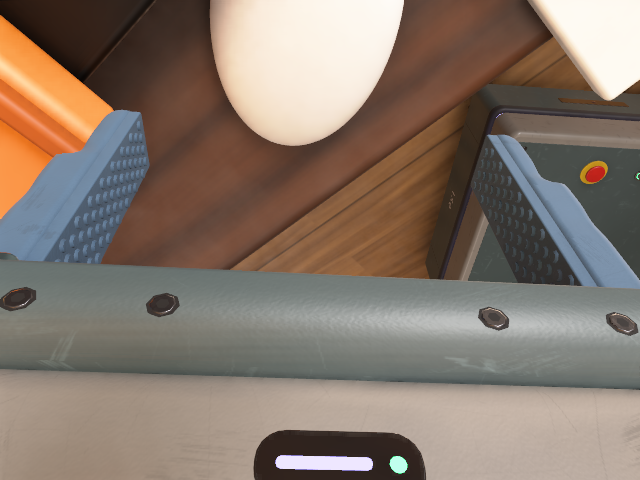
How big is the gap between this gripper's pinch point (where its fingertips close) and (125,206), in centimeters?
6.2

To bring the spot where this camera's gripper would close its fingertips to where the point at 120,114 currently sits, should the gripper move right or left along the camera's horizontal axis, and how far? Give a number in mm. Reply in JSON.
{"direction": "left", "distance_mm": 59}

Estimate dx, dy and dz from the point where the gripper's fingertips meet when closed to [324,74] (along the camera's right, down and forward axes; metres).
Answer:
(0.004, -0.048, 0.066)

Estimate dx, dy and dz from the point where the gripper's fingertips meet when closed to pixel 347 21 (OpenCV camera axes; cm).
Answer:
(1.4, -6.5, 4.9)

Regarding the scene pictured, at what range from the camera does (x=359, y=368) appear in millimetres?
65

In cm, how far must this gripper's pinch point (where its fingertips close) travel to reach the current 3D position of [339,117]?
9.5

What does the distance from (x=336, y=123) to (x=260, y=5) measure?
6.8cm

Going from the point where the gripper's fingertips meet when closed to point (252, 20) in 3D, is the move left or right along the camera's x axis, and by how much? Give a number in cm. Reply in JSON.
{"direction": "left", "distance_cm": 2.9}

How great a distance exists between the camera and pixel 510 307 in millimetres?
77

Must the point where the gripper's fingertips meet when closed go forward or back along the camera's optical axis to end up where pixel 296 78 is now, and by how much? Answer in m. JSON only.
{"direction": "forward", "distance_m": 0.069}

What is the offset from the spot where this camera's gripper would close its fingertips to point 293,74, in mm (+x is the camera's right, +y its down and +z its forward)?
(-11, -49, 68)

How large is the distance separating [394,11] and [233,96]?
0.300 ft

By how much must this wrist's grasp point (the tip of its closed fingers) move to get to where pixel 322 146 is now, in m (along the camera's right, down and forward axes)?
(0.003, -0.026, 0.127)

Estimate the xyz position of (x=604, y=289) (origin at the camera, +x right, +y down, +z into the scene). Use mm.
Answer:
(48, 8, 82)

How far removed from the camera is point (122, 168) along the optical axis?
0.135 metres

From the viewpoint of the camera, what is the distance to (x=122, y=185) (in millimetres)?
138

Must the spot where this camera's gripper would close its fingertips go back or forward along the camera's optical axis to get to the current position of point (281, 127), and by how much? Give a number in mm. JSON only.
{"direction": "forward", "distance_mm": 95}

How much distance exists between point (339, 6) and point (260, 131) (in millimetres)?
82

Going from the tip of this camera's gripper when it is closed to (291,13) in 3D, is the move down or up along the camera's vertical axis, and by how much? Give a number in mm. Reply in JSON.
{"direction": "up", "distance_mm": 69}

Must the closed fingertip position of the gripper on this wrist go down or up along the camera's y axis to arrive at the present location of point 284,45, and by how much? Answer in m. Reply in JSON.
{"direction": "up", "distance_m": 0.059}
